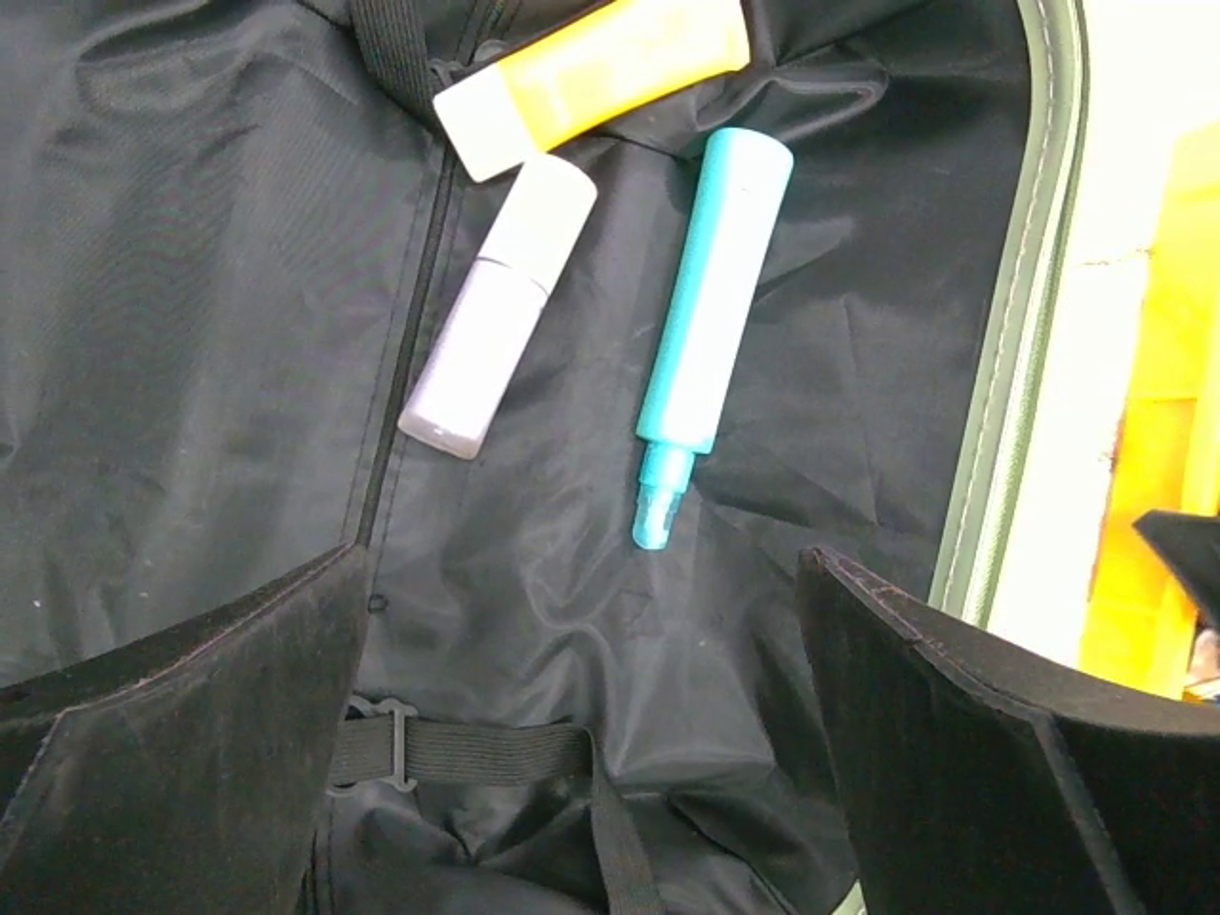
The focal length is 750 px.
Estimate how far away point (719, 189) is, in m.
0.30
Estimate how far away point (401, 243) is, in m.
0.28
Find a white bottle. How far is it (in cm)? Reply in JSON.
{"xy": [502, 305], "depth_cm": 27.6}
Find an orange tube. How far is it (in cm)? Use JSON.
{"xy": [591, 65], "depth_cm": 26.9}
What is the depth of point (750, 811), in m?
0.31
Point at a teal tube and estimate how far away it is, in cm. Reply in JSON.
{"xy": [710, 325], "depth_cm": 30.6}
